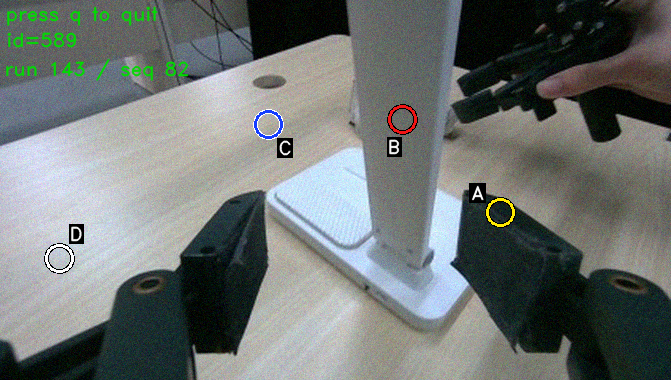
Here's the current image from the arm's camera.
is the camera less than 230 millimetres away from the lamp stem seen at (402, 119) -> Yes
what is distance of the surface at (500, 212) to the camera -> Approximately 87 millimetres
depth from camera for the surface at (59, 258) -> Approximately 260 millimetres
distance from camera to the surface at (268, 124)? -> Approximately 419 millimetres
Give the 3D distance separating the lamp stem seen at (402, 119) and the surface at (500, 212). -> Approximately 61 millimetres
